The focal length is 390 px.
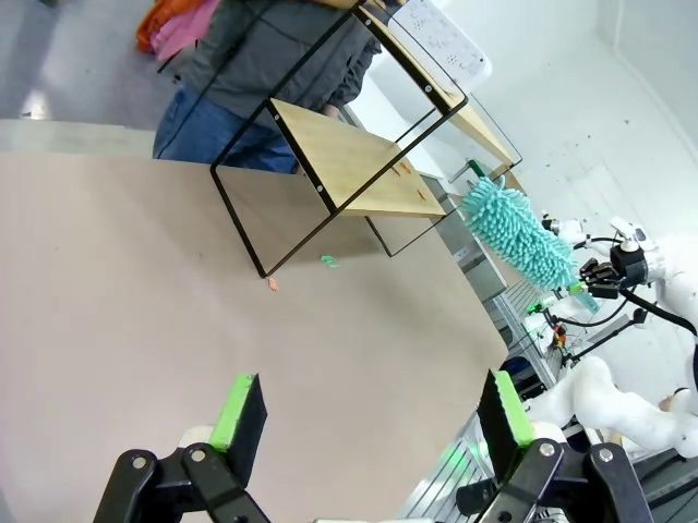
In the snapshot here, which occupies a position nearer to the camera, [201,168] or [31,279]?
[31,279]

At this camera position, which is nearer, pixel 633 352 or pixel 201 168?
pixel 201 168

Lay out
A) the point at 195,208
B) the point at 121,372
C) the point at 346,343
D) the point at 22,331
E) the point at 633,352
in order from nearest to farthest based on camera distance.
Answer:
1. the point at 22,331
2. the point at 121,372
3. the point at 195,208
4. the point at 346,343
5. the point at 633,352

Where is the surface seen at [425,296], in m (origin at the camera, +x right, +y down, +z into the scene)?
(0.168, 0.037, 0.949)

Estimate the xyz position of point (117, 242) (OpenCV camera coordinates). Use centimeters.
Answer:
(-29.2, -4.8, 41.7)

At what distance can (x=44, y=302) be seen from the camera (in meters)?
0.31

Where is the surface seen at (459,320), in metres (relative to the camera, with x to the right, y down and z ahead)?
(0.276, 0.105, 1.027)

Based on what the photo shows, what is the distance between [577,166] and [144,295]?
3.70 metres

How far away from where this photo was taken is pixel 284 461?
42.1 centimetres

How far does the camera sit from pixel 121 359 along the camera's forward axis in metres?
0.35

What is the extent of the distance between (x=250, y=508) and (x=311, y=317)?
1.756 feet

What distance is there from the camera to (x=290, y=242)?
2.206 ft

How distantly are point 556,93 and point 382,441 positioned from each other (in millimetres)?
3825

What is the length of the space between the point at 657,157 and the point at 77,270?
394.3cm

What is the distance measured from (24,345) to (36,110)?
5.735 feet

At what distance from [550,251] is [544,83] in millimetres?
3537

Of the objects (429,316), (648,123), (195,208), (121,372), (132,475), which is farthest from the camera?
(648,123)

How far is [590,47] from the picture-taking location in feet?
9.65

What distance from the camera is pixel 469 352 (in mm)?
953

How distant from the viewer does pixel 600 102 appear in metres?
2.95

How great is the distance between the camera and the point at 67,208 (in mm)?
381

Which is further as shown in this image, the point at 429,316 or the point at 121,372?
the point at 429,316

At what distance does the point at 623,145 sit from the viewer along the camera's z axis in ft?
9.40
